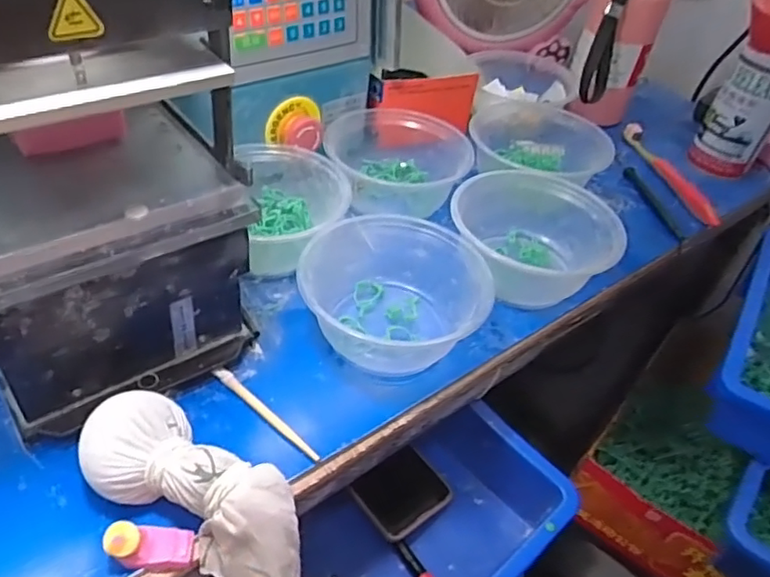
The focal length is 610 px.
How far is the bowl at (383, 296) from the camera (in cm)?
46.7
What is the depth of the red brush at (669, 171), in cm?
65.7
